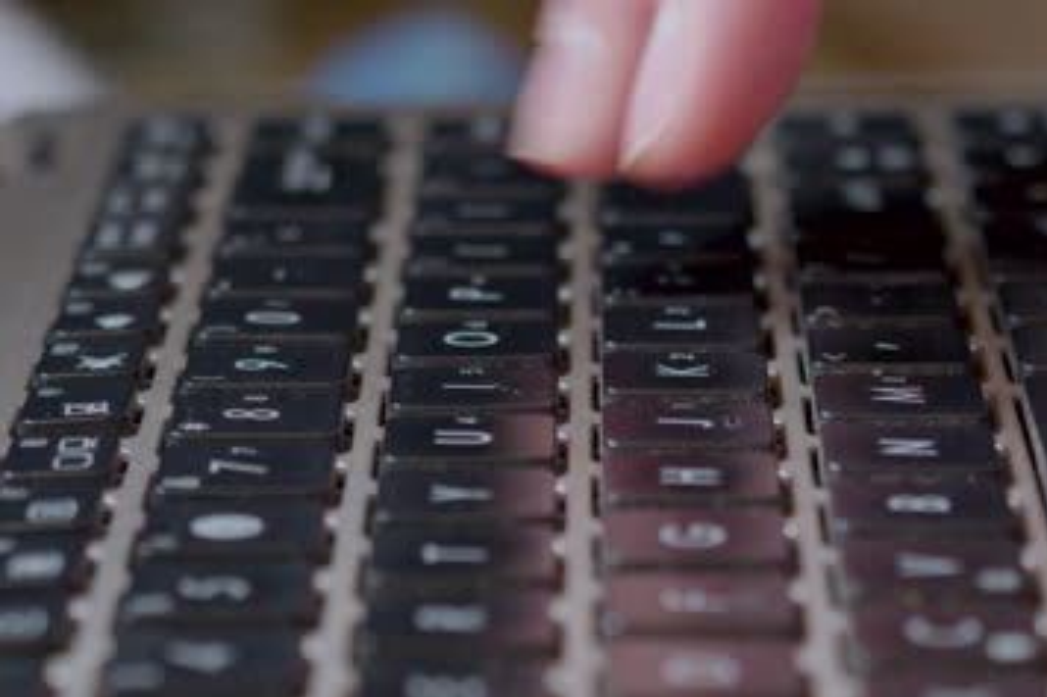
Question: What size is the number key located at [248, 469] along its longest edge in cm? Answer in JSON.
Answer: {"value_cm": 1.6}

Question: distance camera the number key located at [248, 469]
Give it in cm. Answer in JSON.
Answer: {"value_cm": 24.5}

